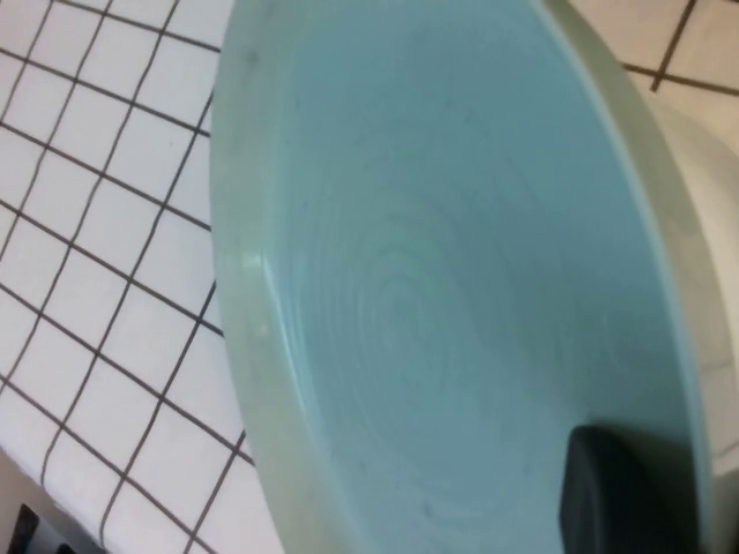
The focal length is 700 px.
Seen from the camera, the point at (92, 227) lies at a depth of 15 inches.
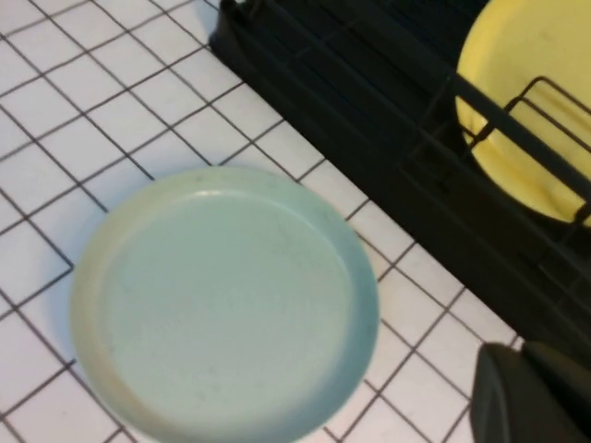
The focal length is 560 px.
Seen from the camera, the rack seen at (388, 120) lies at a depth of 18 inches.
